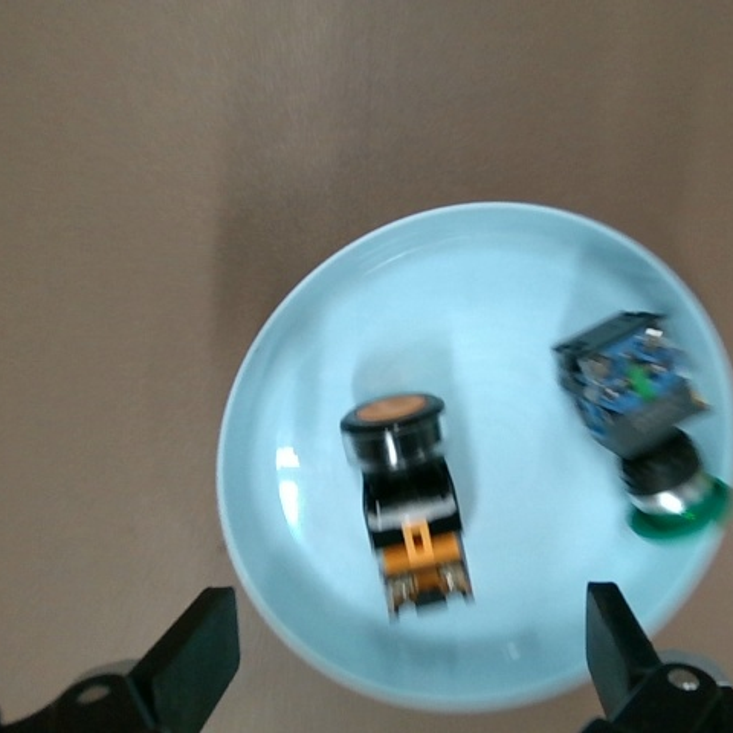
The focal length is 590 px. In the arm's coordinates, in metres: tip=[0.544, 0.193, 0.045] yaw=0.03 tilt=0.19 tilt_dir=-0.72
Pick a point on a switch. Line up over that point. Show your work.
Switch: pixel (403, 503)
Where the gripper would land: (408, 551)
Gap right in the image ≈ -0.001 m
Gap up in the image ≈ 0.016 m
Image right, in the arm's axes = (cos(yaw), sin(yaw)) = (cos(0.03), sin(0.03)) = (1.000, 0.030)
Image up, in the arm's axes = (-sin(yaw), cos(yaw)) = (-0.030, 1.000)
Move = gap right · image right + gap up · image up = -0.001 · (1.000, 0.030) + 0.016 · (-0.030, 1.000) = (-0.001, 0.016) m
Goal = tip + move = (0.544, 0.193) + (-0.001, 0.016) = (0.543, 0.209) m
Length of the move = √((-0.001)² + 0.016²) = 0.016 m
Already lined up (within 0.02 m)? 0.016 < 0.02, so yes
